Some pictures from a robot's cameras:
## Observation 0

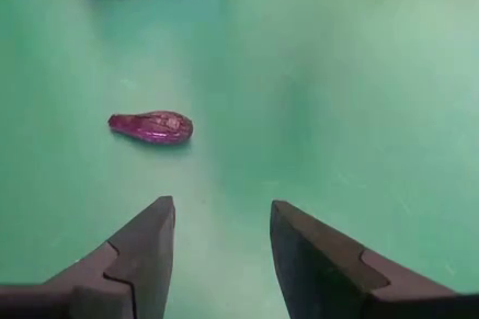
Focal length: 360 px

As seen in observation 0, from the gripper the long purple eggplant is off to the left.
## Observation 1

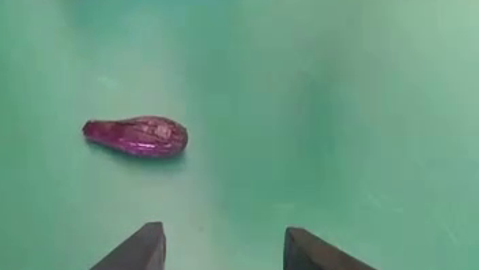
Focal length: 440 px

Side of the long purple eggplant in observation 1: left.
